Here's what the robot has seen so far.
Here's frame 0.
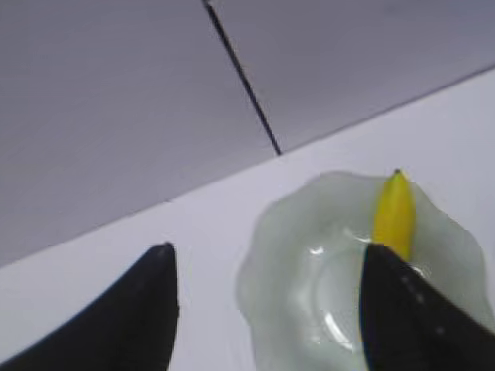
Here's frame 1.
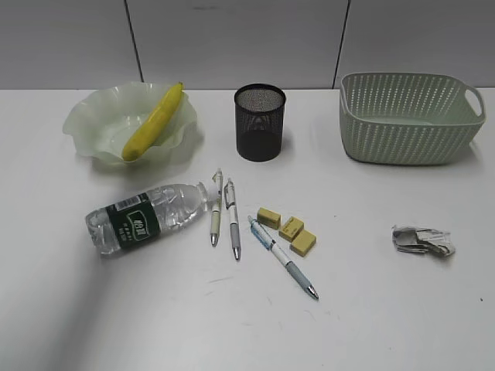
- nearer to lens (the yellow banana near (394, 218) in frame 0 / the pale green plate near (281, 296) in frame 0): yellow banana
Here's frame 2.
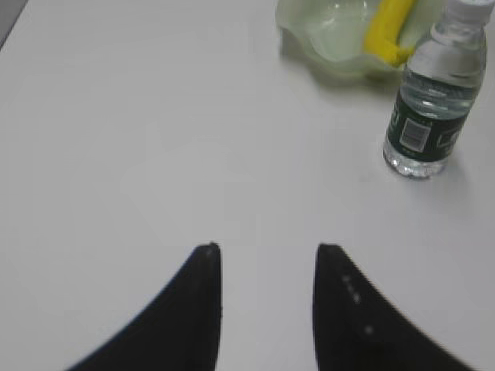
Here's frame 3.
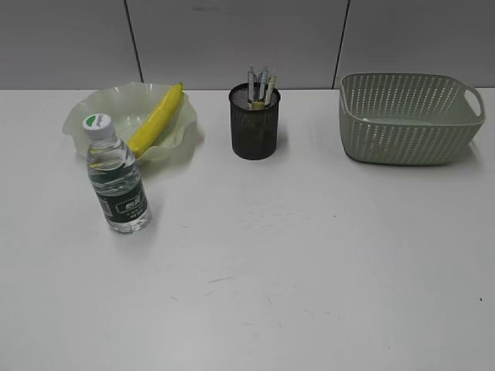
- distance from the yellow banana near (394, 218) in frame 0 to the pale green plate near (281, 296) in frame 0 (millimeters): 136
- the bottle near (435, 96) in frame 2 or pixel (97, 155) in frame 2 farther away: pixel (97, 155) in frame 2
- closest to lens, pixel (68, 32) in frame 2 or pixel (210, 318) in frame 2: pixel (210, 318) in frame 2
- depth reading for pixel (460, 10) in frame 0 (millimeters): 424
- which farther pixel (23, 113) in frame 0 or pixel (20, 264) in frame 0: pixel (20, 264) in frame 0
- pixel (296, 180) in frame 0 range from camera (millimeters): 514
